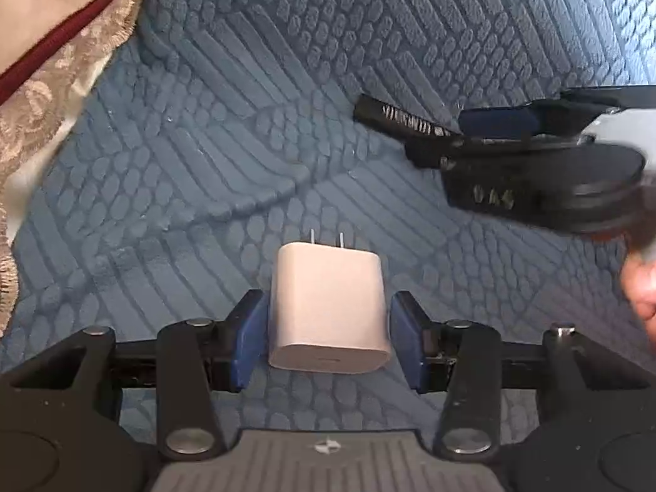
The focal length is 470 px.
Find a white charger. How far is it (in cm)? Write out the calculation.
Position in the image: (329, 297)
Edges: (328, 372), (335, 246)
Apparent span = sqrt((335 - 328)^2 + (372 - 246)^2) = 126 px
Real span: about 4.2 cm
Depth = focal length * real span / apparent span = 470 * 4.2 / 126 = 15.7 cm
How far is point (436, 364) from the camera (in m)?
0.103
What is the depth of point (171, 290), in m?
0.177
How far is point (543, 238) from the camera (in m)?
0.268
